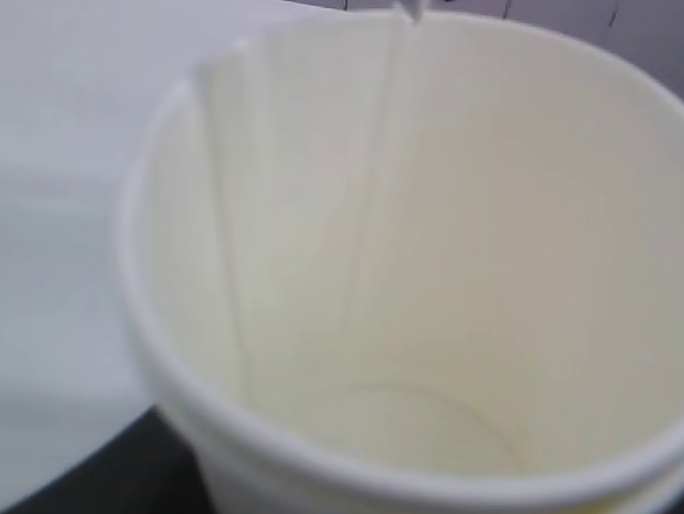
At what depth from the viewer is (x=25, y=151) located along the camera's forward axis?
27.7 centimetres

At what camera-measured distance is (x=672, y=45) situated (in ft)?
4.767

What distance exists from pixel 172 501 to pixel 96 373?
140mm

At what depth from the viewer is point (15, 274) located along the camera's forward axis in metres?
0.230

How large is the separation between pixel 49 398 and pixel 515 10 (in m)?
1.345

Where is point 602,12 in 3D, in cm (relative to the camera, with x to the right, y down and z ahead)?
(55.1, -51.5, 137.5)

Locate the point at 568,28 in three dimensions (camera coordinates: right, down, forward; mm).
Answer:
(484, -488, 1392)

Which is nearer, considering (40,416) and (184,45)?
(40,416)

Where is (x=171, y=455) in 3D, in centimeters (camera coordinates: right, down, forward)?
(-1.9, 2.2, 7.8)

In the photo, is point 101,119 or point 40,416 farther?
point 101,119

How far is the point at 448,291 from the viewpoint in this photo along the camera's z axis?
135 mm

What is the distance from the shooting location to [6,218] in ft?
0.814

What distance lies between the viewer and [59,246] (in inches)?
9.50

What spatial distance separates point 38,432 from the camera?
0.624 ft

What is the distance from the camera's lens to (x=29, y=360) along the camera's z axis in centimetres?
20.6

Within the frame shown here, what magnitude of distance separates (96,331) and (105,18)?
8.90 inches

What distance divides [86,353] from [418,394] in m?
0.111

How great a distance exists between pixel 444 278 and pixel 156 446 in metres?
0.071

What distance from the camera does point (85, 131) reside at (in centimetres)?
29.3

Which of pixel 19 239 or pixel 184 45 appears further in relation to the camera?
pixel 184 45
